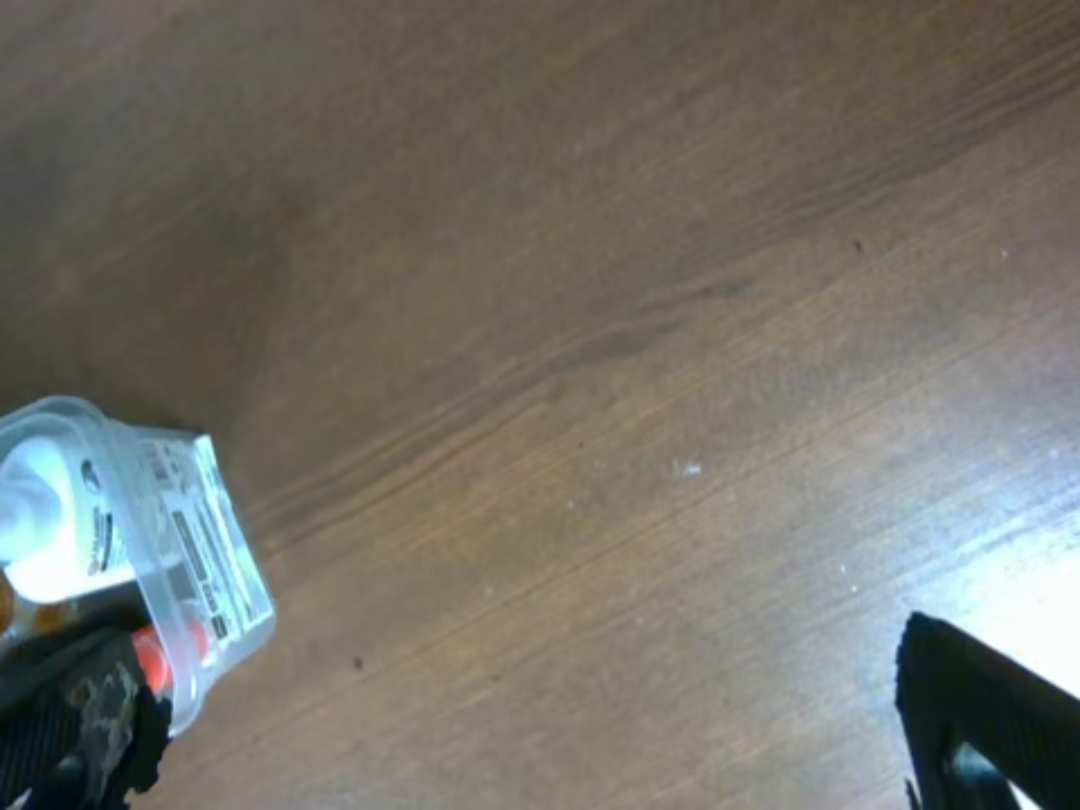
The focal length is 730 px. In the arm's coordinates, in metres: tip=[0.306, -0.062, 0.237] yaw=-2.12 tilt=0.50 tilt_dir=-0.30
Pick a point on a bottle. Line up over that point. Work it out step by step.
Bottle: at (25, 525)
Spot straight below the gripper: (565, 507)
Offset right in the picture ≈ -0.185 m
Offset up in the picture ≈ -0.001 m
Picture right, in the arm's axes = (cos(yaw), sin(yaw)) = (cos(-2.12), sin(-2.12)) = (-0.522, -0.853)
Picture up, in the arm's axes = (-sin(yaw), cos(yaw)) = (0.853, -0.522)
Move = offset right × picture right + offset up × picture up = -0.185 × (-0.522, -0.853) + (-0.001) × (0.853, -0.522) = (0.096, 0.158) m
Goal = tip + move = (0.306, -0.062) + (0.096, 0.158) = (0.402, 0.096) m
Length of the move = √(0.096² + 0.158²) = 0.185 m
Lined up before the move (within 0.02 m)? 0.185 ≥ 0.02, so no
